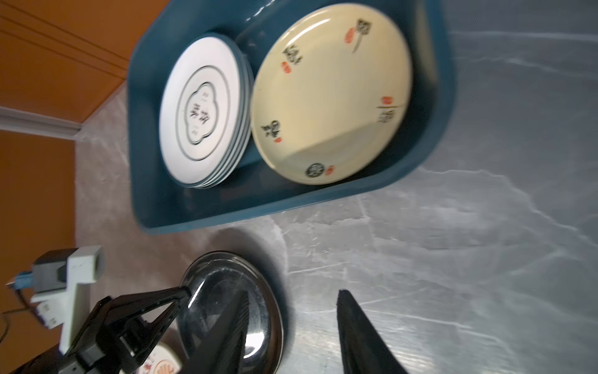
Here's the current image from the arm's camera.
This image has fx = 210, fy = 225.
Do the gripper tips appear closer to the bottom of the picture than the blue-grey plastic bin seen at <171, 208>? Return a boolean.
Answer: true
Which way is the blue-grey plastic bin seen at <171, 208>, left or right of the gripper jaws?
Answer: left
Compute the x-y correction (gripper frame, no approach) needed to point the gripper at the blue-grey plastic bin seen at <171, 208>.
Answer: 6.7 inches to the left and 3.1 inches down
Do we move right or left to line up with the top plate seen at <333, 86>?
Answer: right
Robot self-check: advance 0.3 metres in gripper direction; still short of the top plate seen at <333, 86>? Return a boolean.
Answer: false
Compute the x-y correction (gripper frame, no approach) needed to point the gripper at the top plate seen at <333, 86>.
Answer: 1.6 inches to the right and 2.9 inches up
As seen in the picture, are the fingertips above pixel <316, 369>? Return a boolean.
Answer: true
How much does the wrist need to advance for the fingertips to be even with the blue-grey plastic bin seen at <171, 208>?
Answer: 7.5 inches
